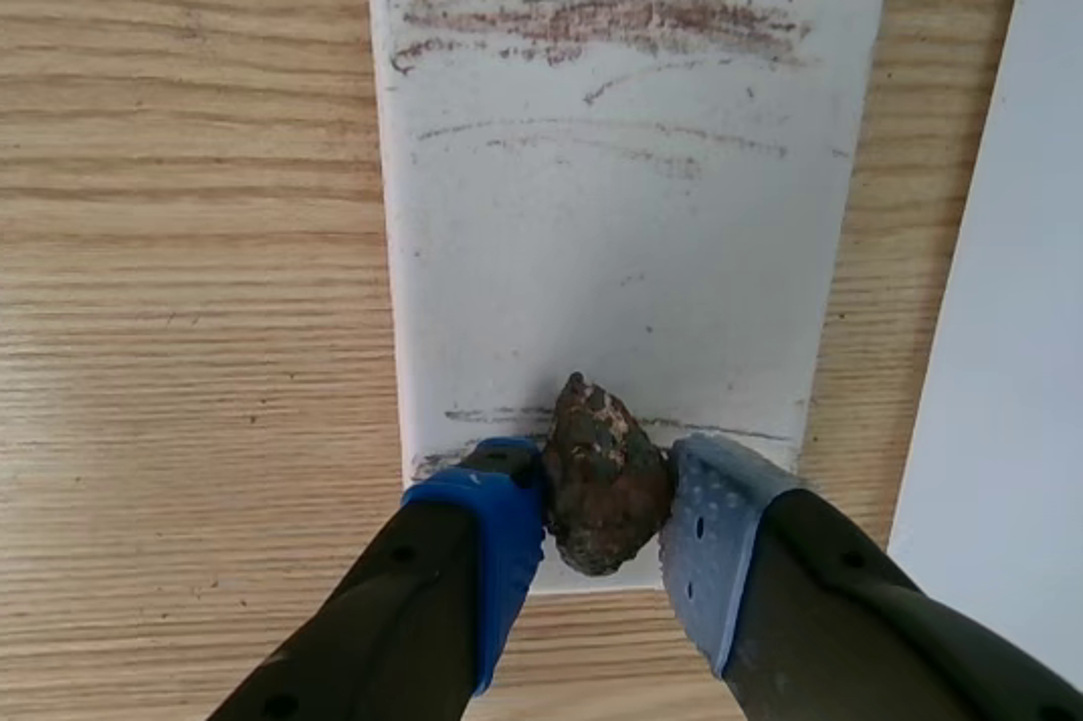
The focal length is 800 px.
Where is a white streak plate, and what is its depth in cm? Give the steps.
Location: (627, 235)
Edges: (388, 225), (839, 225)
Size in pixels = 839 - 388 = 451 px
True size ≈ 5.8 cm
Depth = focal length · true size / size in pixels = 800 · 5.8 / 451 = 10.3 cm
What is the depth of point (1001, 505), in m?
0.142
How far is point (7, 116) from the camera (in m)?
0.098
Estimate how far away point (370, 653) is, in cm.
8.6
